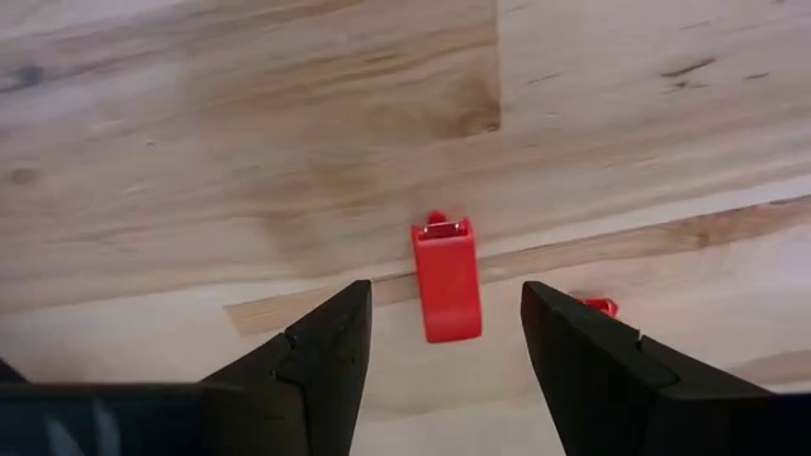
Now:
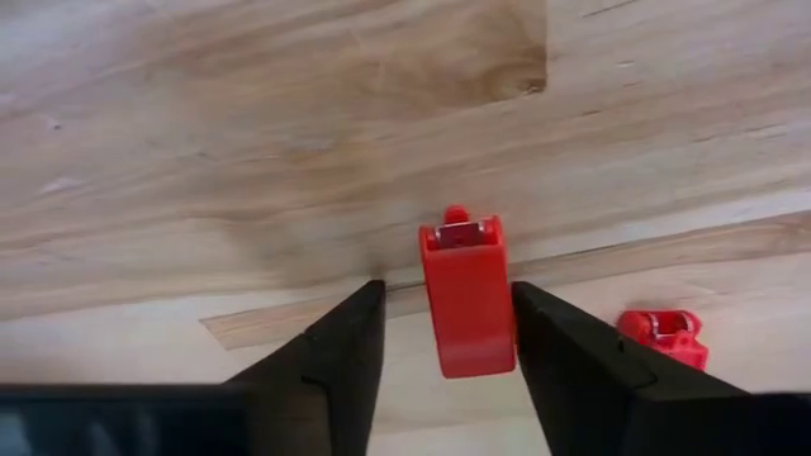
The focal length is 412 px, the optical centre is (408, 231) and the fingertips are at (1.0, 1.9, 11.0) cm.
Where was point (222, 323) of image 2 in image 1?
[242, 310]
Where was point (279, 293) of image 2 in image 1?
[296, 282]
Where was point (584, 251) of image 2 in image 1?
[530, 248]
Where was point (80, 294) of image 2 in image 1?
[127, 282]
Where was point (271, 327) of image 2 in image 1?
[283, 314]
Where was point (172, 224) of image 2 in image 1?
[220, 222]
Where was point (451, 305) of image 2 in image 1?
[435, 281]
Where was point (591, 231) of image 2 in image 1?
[534, 232]
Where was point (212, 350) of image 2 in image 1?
[227, 335]
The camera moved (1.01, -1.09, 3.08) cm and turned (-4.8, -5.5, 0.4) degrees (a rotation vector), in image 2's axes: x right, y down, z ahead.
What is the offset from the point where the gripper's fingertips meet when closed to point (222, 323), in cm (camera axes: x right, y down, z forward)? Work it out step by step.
Same point in image 1: (242, 310)
Lens distortion: small
Corrected for the turn = (242, 310) rotated by (4.8, 5.5, -0.4) degrees = (289, 274)
Shift in x = 289 - 222 = 67 px
Pixels from centre = 289 - 408 = -119 px
Depth = (focal length · move right - pixels from centre · move ahead) / shift = (412 · 1.01 - (-119) · 3.08) / 67 = (416.12 - (-366.52)) / 67 = 782.64 / 67 = 11.7 cm
Right of the camera = (x - centre x) · depth / focal length = (222 - 408) · 11.7 / 412 = -5.3 cm
Down from the camera = (y - centre y) · depth / focal length = (323 - 231) · 11.7 / 412 = 2.6 cm
From the fingertips = (right, down, depth) - fingertips = (-5.3, 2.6, 11.7) - (1.0, 1.9, 11.0) = (-6.3, 0.7, 0.7) cm
Between the fingers? no
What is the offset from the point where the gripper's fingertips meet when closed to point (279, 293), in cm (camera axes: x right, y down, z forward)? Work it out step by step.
Same point in image 1: (296, 282)
Lens distortion: small
Corrected for the turn = (296, 282) rotated by (4.8, 5.5, -0.4) degrees = (338, 247)
Shift in x = 338 - 279 = 59 px
Pixels from centre = 338 - 408 = -70 px
Depth = (focal length · move right - pixels from centre · move ahead) / shift = (412 · 1.01 - (-70) · 3.08) / 59 = (416.12 - (-215.6)) / 59 = 631.72 / 59 = 10.7 cm
Right of the camera = (x - centre x) · depth / focal length = (279 - 408) · 10.7 / 412 = -3.4 cm
Down from the camera = (y - centre y) · depth / focal length = (293 - 231) · 10.7 / 412 = 1.6 cm
From the fingertips = (right, down, depth) - fingertips = (-3.4, 1.6, 10.7) - (1.0, 1.9, 11.0) = (-4.4, -0.3, -0.3) cm
Between the fingers? maybe
